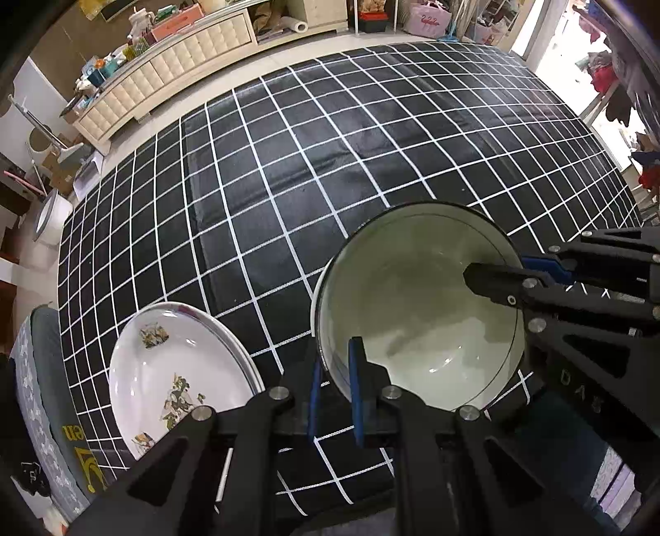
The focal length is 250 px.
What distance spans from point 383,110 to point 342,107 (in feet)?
0.18

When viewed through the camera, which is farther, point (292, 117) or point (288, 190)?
point (292, 117)

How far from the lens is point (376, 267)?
13.3 centimetres

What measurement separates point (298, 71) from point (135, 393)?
1.642ft

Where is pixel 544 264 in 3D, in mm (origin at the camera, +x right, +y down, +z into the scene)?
(102, -6, 91)

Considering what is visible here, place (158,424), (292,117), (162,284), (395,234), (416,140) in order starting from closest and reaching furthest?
1. (395,234)
2. (158,424)
3. (162,284)
4. (416,140)
5. (292,117)

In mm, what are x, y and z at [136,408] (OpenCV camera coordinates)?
(-202, 136, 172)

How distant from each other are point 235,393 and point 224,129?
33.1 cm

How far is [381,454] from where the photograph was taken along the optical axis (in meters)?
0.18

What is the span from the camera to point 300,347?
214 mm

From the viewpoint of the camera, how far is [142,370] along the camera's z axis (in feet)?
0.62

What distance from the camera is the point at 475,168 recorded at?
247 millimetres

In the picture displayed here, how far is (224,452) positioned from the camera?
6.2 centimetres

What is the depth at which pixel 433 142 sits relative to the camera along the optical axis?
0.26 meters

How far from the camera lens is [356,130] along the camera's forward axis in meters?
0.27

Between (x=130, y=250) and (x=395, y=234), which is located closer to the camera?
(x=395, y=234)

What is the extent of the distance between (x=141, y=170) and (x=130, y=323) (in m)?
0.27

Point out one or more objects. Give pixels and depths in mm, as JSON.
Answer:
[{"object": "white grid", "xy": [330, 144], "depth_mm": 265}]
